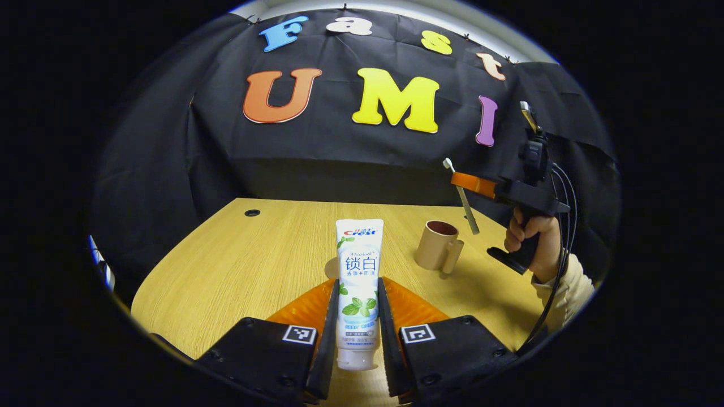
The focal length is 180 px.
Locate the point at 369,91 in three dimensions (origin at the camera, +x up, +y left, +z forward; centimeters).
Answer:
(49.1, -3.8, 53.8)

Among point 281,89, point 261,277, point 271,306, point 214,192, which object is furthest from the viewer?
point 214,192

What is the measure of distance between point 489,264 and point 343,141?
2.046 feet

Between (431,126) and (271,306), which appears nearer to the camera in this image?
(271,306)

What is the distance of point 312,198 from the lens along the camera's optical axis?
0.653 m

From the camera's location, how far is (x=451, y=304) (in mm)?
246

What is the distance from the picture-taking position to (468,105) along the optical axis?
22.90 inches

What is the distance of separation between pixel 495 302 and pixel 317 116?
77.5 centimetres

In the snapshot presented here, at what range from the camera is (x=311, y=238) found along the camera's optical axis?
430 mm

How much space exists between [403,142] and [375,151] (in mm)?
114

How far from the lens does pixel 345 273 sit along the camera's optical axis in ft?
0.416

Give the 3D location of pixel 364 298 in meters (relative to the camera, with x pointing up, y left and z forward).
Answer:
(-0.073, -0.004, 0.116)

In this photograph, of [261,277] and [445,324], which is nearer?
[445,324]

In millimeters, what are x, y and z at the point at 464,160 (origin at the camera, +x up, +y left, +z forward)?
(241, -462, 678)

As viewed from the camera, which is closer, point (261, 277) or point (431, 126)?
point (261, 277)

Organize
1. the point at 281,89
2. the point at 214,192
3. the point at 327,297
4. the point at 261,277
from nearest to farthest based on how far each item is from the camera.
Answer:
the point at 327,297 < the point at 261,277 < the point at 281,89 < the point at 214,192

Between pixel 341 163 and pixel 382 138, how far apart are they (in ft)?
0.601

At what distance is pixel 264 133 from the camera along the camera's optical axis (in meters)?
0.525

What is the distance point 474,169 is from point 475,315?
28.24 inches

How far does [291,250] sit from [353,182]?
1.245 ft

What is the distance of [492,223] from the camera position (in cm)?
61.9

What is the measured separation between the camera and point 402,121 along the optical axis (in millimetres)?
601

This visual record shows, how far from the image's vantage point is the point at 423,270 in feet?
1.122
